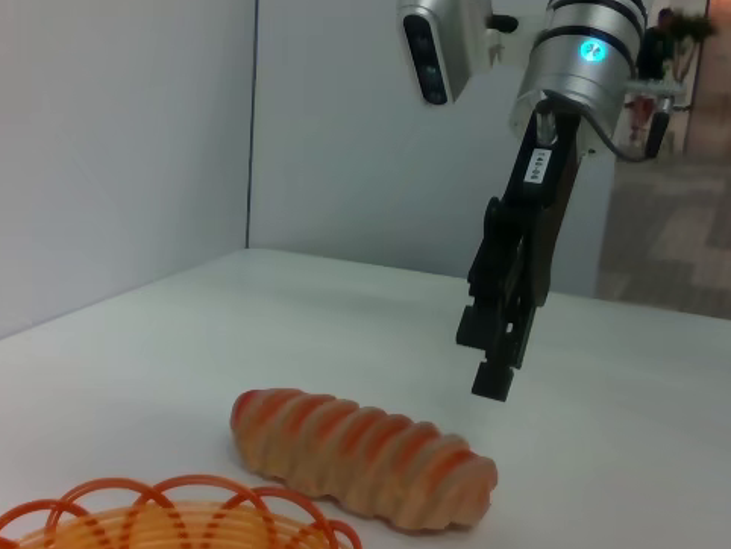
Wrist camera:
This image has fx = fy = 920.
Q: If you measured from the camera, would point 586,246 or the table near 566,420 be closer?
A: the table near 566,420
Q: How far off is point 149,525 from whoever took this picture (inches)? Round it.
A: 13 in
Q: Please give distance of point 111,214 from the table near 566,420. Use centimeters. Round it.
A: 37 cm
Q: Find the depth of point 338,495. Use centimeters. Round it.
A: 42 cm
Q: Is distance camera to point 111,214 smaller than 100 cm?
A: yes
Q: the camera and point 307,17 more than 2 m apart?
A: no
